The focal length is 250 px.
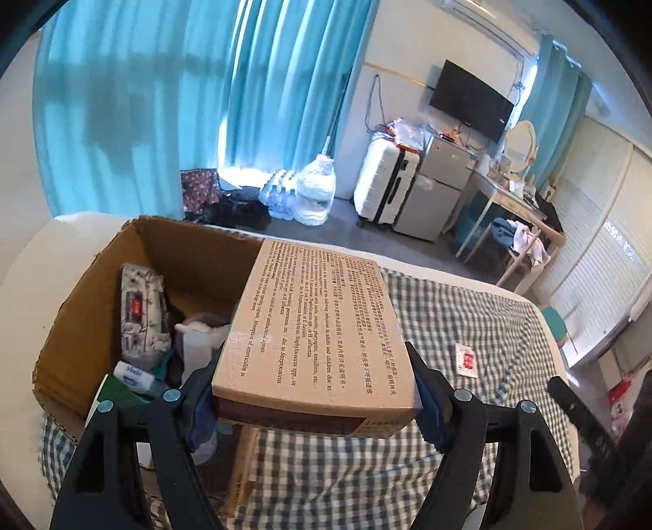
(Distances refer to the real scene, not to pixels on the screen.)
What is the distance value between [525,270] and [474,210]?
0.648 metres

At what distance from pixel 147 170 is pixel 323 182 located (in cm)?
97.1

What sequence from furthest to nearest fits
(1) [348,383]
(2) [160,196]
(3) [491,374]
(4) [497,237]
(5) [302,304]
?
(4) [497,237]
(2) [160,196]
(3) [491,374]
(5) [302,304]
(1) [348,383]

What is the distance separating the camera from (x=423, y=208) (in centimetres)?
162.5

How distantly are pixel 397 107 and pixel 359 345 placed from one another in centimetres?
194.6

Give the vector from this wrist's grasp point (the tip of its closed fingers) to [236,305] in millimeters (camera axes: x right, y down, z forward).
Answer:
(-120, 6, 230)

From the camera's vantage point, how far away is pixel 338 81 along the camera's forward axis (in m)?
1.389

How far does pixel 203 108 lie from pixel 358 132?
44.11 inches

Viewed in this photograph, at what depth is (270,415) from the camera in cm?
7.6

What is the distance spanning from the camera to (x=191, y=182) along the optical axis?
4.412 ft

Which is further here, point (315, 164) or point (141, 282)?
point (315, 164)

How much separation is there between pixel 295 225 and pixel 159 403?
1579 millimetres

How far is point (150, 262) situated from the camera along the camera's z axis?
305mm

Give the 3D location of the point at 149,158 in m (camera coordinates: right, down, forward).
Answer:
(-0.728, -0.523, 0.825)

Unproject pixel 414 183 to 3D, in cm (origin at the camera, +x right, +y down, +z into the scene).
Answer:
(65.6, -63.4, 150.3)

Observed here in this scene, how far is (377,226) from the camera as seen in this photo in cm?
181.2

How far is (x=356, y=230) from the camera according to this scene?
1.718 metres

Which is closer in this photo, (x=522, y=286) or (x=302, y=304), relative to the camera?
(x=302, y=304)

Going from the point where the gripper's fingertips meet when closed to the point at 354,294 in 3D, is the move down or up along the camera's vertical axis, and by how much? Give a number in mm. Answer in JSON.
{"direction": "up", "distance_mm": 27}

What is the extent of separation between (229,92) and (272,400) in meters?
2.011

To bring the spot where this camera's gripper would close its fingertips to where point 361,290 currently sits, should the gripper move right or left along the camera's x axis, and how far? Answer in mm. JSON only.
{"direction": "right", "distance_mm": 23}

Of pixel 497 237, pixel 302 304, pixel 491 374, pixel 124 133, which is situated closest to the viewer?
pixel 302 304

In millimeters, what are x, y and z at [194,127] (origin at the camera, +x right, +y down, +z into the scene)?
(-773, -962, 1249)

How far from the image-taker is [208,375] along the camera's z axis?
0.079m

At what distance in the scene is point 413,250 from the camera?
1709 mm

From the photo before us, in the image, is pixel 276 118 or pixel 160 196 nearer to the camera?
pixel 160 196

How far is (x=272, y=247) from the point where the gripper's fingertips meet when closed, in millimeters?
60
